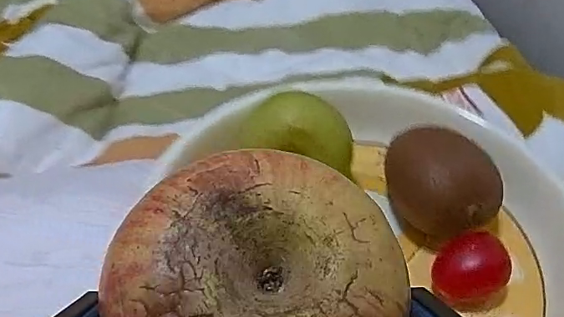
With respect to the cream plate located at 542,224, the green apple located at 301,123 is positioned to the left in the frame.
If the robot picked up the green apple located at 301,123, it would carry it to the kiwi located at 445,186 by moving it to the right in the frame.
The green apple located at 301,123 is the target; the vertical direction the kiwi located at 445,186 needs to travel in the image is up.
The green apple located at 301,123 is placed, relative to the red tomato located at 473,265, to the left in this shot.
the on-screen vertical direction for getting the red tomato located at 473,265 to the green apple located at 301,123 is up
